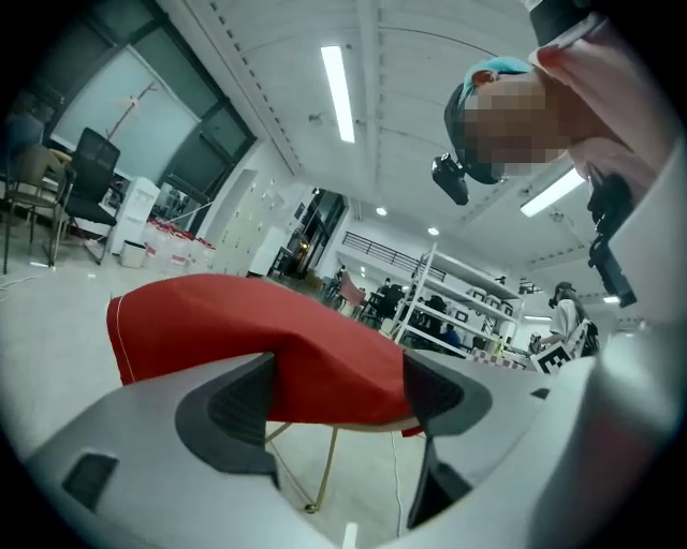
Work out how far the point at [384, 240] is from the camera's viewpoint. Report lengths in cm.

662.1 centimeters

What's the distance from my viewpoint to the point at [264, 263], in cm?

327.4 centimeters

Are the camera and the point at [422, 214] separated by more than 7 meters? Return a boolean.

false

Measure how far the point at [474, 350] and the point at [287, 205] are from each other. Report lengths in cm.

458.8 centimeters

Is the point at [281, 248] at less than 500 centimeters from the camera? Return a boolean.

true

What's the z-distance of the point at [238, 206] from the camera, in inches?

85.2 inches

